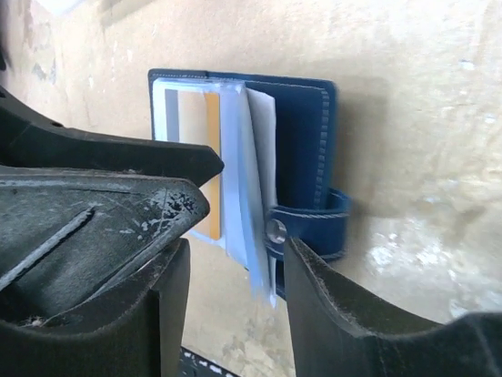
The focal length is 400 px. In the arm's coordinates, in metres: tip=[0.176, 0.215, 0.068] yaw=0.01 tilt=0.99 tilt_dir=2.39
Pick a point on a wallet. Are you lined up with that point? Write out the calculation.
Wallet: pixel (306, 217)
Where the gripper would land, going straight down: (265, 235)
Gap right in the picture ≈ 0.016 m
Gap up in the picture ≈ 0.011 m
Picture right, in the arm's axes = (cos(yaw), sin(yaw)) = (cos(0.01), sin(0.01)) = (1.000, 0.010)
Picture up, in the arm's axes = (-sin(yaw), cos(yaw)) = (-0.010, 1.000)
Move = gap right * picture right + gap up * picture up = 0.016 * (1.000, 0.010) + 0.011 * (-0.010, 1.000) = (0.016, 0.011) m
New position = tip + move = (0.176, 0.215) + (0.016, 0.011) = (0.192, 0.226) m
Length of the move = sqrt(0.016^2 + 0.011^2) = 0.019 m
Lined up (within 0.02 m)? 0.019 < 0.02, so yes
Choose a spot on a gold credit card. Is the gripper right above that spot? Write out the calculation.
Gold credit card: pixel (196, 103)
Where the gripper would land, going straight down: (265, 235)
Gap right in the picture ≈ -0.079 m
Gap up in the picture ≈ 0.050 m
Picture right, in the arm's axes = (cos(yaw), sin(yaw)) = (cos(0.01), sin(0.01)) = (1.000, 0.010)
Picture up, in the arm's axes = (-sin(yaw), cos(yaw)) = (-0.010, 1.000)
Move = gap right * picture right + gap up * picture up = -0.079 * (1.000, 0.010) + 0.050 * (-0.010, 1.000) = (-0.080, 0.049) m
New position = tip + move = (0.176, 0.215) + (-0.080, 0.049) = (0.096, 0.264) m
Length of the move = sqrt((-0.080)^2 + 0.049^2) = 0.094 m
Lined up (within 0.02 m)? 0.094 >= 0.02, so no
